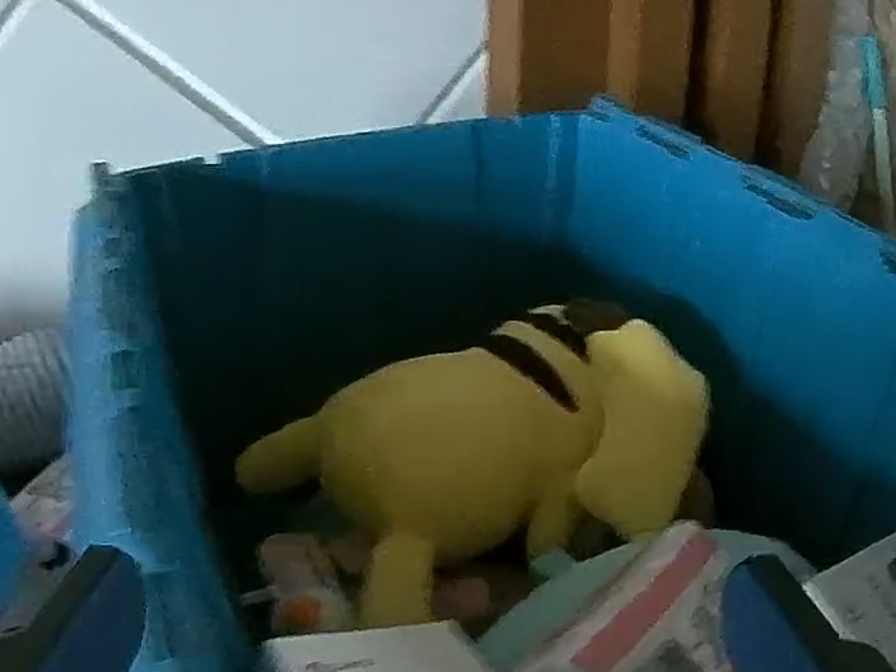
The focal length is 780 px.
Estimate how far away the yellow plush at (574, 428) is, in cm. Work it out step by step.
Actual size ~ 21.9 cm
Edge pixels: (348, 516), (702, 380)
Size in the image = sqrt((702 - 348)**2 + (516 - 380)**2) = 379 px
Distance = focal length * actual size / size in the image = 780 * 21.9 / 379 = 45.1 cm
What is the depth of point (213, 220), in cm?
53.2
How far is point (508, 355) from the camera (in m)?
0.474
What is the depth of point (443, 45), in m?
0.798
